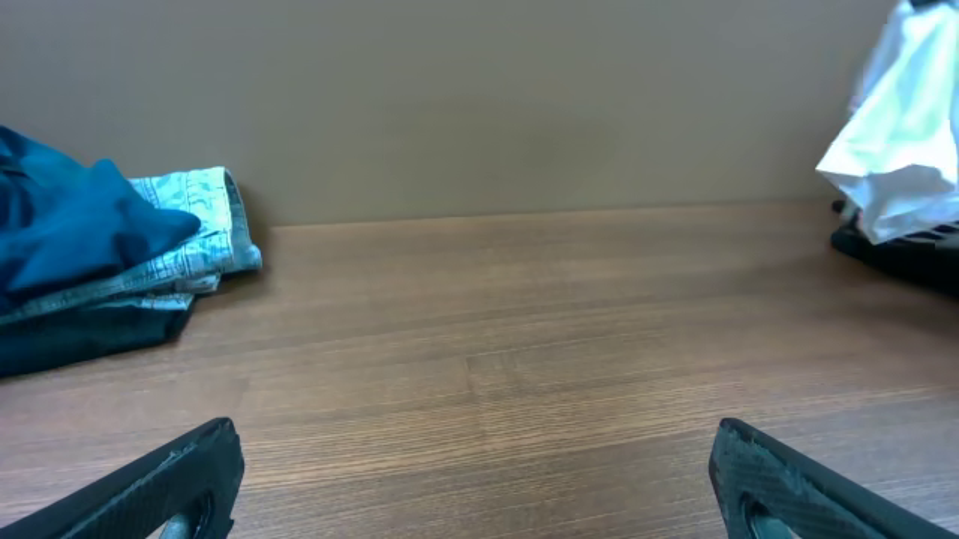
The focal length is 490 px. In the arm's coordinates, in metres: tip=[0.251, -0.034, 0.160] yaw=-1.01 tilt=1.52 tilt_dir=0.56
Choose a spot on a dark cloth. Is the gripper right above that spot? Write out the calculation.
Dark cloth: pixel (57, 339)
Spot straight below the gripper: below the image
Error right in the image ≈ -0.311 m
Error up in the image ≈ 0.220 m
Image right, in the arm's axes = (cos(yaw), sin(yaw)) = (cos(-1.01), sin(-1.01)) = (0.532, -0.847)
Image up, in the arm's axes = (-sin(yaw), cos(yaw)) = (0.847, 0.532)
Move = error right * image right + error up * image up = -0.311 * (0.532, -0.847) + 0.220 * (0.847, 0.532) = (0.021, 0.380) m
Target = tip + move = (0.251, -0.034) + (0.021, 0.380) = (0.272, 0.346) m
Length of the move = sqrt(0.021^2 + 0.380^2) = 0.381 m
Lined up (within 0.02 m)? 0.381 >= 0.02, so no
